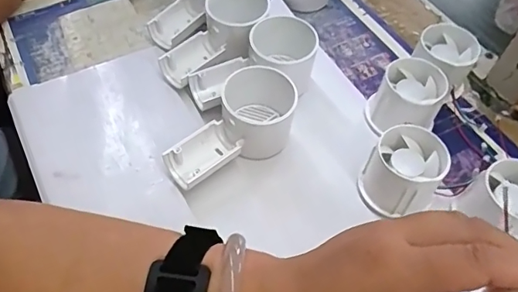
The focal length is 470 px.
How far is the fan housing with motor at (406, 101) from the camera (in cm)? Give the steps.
Edge pixels: (368, 99), (445, 99)
Real span ~ 6.6 cm
Apparent span = 445 - 368 = 77 px
Depth = focal length * real span / apparent span = 470 * 6.6 / 77 = 40.3 cm
